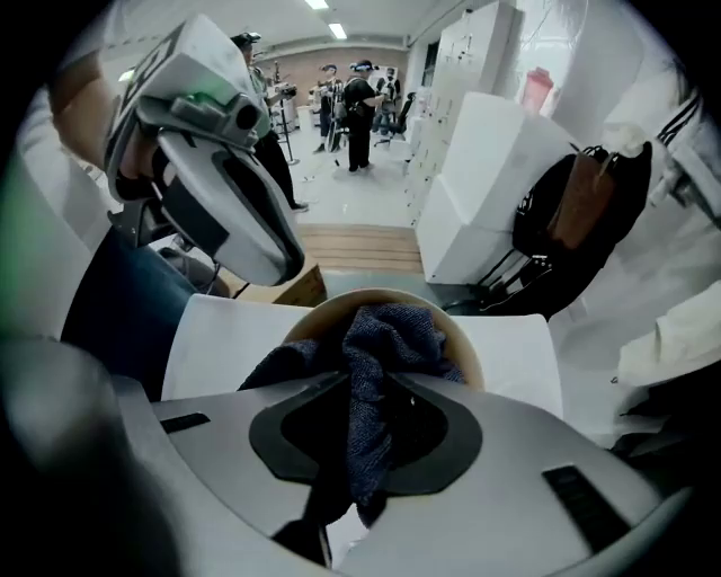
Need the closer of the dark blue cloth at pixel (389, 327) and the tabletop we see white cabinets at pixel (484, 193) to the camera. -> The dark blue cloth.
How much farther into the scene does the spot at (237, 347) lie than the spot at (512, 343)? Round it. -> 4cm.
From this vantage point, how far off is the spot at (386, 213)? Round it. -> 172cm.
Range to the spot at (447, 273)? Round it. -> 98cm.
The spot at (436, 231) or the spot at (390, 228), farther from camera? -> The spot at (390, 228).
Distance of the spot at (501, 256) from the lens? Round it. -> 80cm.
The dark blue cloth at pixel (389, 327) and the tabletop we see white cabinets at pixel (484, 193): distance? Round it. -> 71cm.
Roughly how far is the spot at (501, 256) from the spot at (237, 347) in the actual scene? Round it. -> 113cm.
